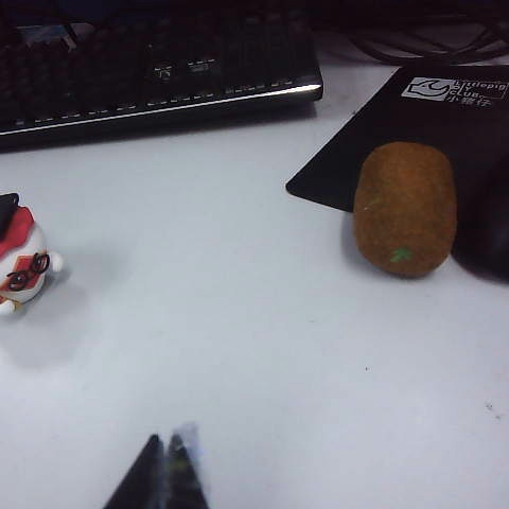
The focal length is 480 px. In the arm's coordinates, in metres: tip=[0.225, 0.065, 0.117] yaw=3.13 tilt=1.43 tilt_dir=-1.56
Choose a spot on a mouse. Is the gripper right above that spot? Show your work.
Mouse: at (506, 227)
Going straight down, the gripper lands: below the image
Gap right in the image ≈ 0.147 m
Gap up in the image ≈ 0.153 m
Image right, in the arm's axes = (cos(yaw), sin(yaw)) = (cos(3.13), sin(3.13)) = (-1.000, 0.012)
Image up, in the arm's axes = (-sin(yaw), cos(yaw)) = (-0.012, -1.000)
Move = gap right · image right + gap up · image up = 0.147 · (-1.000, 0.012) + 0.153 · (-0.012, -1.000) = (-0.149, -0.151) m
Target = tip + move = (0.225, 0.065) + (-0.149, -0.151) = (0.076, -0.086) m
Length of the move = √((-0.149)² + (-0.151)²) = 0.212 m
Lined up (within 0.02 m)? 0.212 ≥ 0.02, so no
